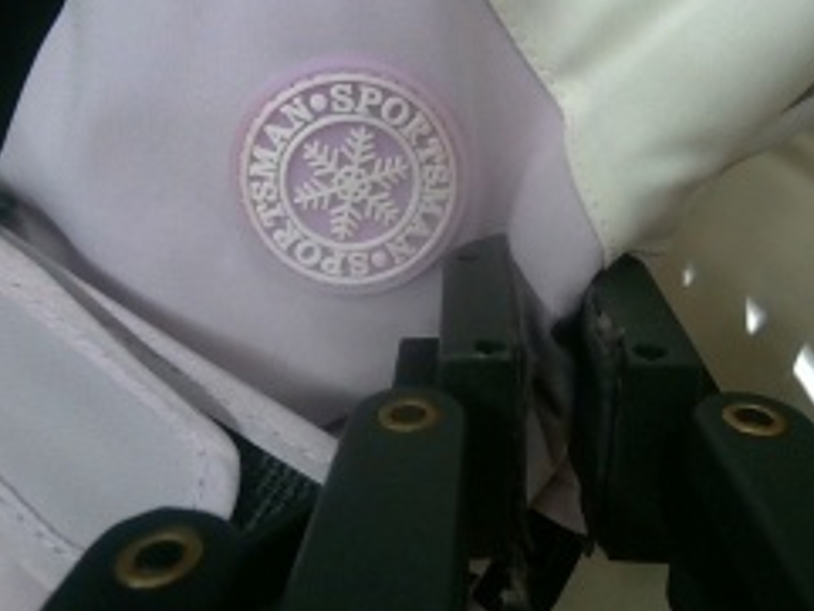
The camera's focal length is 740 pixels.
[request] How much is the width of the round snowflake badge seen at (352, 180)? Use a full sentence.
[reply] The width across the round snowflake badge seen at (352, 180) works out to 2.7cm.
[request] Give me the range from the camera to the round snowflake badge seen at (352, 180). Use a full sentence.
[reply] The round snowflake badge seen at (352, 180) is at a depth of 9.3cm.
